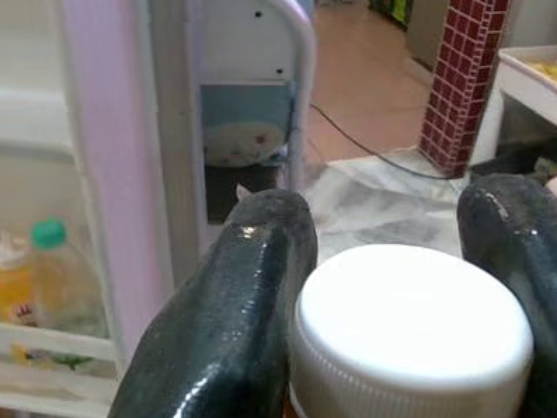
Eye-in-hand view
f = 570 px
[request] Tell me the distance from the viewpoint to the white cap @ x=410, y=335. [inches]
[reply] 2.5 in or so.
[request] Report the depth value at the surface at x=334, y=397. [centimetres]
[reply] The camera is 6.3 cm from the surface at x=334, y=397.
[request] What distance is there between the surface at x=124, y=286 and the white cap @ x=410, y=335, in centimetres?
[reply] About 50.8 cm.
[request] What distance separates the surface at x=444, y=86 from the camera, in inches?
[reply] Looks like 60.4 in.
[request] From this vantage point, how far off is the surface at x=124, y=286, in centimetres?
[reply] Depth: 54.4 cm.
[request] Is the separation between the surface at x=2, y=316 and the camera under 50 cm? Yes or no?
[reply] no
